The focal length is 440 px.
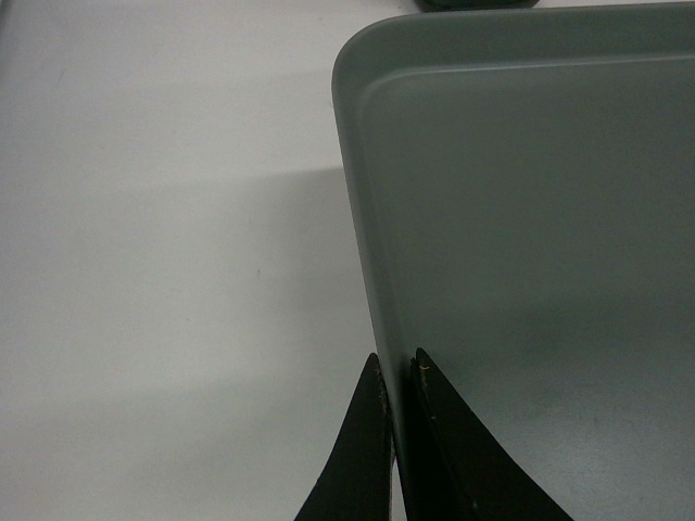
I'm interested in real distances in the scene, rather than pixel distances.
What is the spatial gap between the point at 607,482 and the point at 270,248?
0.15 meters

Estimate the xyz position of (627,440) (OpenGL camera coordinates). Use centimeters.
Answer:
(6.3, -4.0, -9.9)

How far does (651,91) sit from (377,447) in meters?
0.16

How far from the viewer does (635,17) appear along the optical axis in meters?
0.15

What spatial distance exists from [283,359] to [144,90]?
0.19 metres

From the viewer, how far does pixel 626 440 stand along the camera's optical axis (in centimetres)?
9.9

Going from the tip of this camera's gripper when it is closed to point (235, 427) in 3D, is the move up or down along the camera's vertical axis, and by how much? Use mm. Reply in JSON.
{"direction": "down", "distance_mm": 37}

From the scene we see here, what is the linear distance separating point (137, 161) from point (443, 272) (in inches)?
7.08

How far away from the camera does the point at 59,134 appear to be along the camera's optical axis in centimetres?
23.0

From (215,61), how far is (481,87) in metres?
0.18

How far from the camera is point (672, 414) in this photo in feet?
0.34

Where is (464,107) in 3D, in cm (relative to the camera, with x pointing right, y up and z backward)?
(3.8, 5.6, -15.3)

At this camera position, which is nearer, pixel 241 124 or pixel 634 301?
pixel 634 301

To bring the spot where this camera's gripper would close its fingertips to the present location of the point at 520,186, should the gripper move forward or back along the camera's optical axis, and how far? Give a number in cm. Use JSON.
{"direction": "forward", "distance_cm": 3.5}

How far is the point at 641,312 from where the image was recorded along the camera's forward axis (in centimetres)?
11.3

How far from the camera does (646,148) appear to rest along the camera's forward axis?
144 mm

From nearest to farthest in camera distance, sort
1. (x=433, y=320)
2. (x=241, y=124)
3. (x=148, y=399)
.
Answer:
(x=433, y=320) < (x=148, y=399) < (x=241, y=124)

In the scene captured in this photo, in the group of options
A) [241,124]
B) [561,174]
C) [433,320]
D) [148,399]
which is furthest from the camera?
[241,124]

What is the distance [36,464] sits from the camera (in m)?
0.16

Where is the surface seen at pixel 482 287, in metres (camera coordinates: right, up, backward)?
(0.034, -0.005, -0.116)

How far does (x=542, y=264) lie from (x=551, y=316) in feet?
0.05

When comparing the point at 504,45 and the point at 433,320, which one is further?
the point at 504,45

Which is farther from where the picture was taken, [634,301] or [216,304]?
[216,304]

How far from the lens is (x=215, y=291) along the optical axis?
0.621 feet

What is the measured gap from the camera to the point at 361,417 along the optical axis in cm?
7.6

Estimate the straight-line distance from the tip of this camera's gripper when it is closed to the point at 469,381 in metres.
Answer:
0.02

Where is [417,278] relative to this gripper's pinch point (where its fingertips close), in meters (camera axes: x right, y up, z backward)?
(0.008, 0.020, -0.018)
